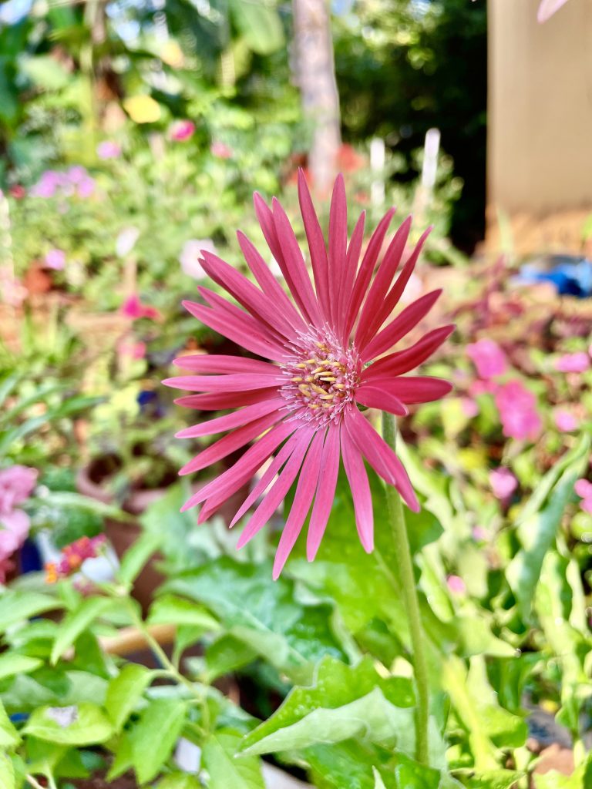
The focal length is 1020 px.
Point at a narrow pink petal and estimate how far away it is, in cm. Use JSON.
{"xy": [316, 244], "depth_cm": 22.9}
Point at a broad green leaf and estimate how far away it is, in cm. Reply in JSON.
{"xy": [262, 613], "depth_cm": 34.6}
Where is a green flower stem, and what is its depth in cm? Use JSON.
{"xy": [410, 603], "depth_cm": 24.0}
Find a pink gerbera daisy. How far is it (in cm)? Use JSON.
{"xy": [309, 370], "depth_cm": 24.6}
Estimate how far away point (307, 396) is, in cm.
24.6
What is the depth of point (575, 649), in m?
0.326
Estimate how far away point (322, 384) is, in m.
0.249
